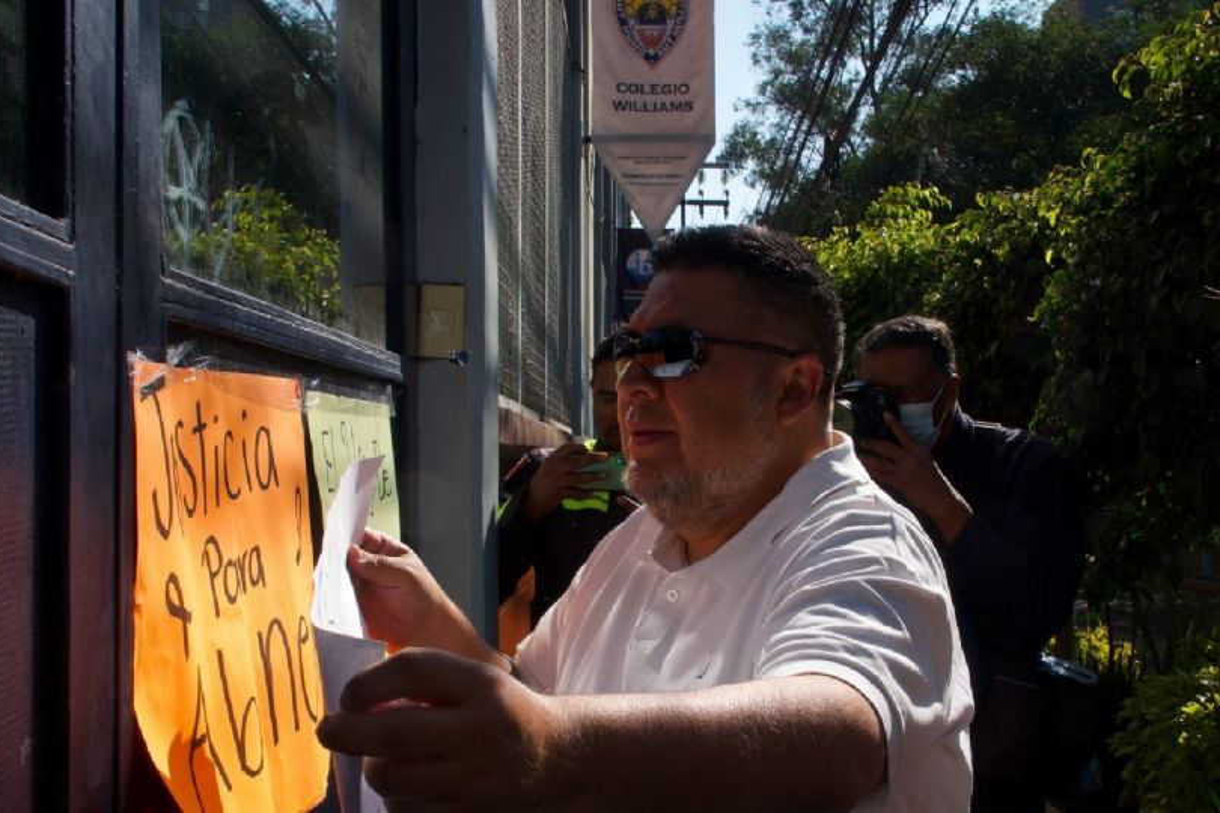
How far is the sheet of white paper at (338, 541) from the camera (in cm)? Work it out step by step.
Opposite edges: (355, 460), (337, 634)
Real size: about 21.1 cm
Apparent size = sqrt((355 - 337)^2 + (634 - 460)^2) = 175 px
Focal length: about 1420 px
Distance from the camera = focal length * real size / apparent size = 1420 * 21.1 / 175 = 171.2 cm
